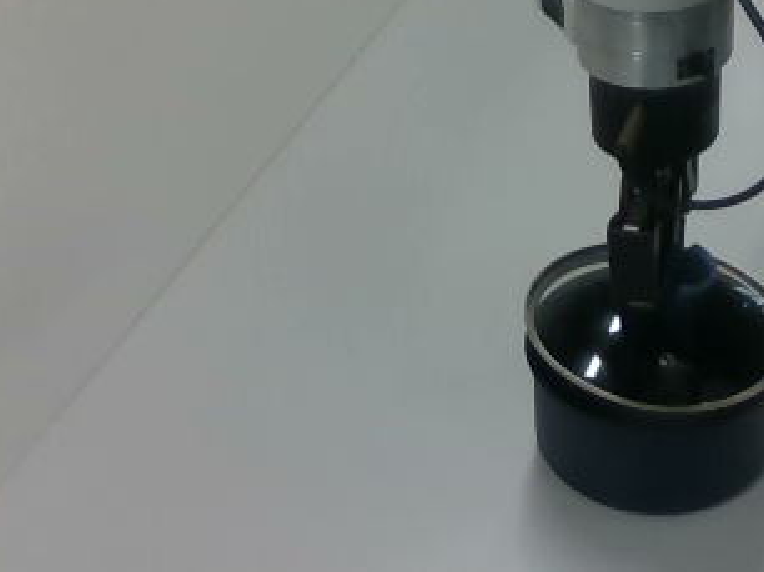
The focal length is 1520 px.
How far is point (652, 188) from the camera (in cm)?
86.1
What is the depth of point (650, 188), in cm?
86.3
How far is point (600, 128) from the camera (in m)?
0.86
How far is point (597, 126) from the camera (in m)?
0.86
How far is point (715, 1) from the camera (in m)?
0.80
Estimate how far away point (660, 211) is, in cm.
87.3
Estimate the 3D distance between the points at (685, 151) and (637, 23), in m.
0.09
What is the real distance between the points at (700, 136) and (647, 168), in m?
0.03
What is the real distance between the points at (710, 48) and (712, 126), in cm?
5.8
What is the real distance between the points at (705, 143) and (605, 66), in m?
0.08
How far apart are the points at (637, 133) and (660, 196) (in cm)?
4.4
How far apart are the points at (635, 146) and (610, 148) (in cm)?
1.7
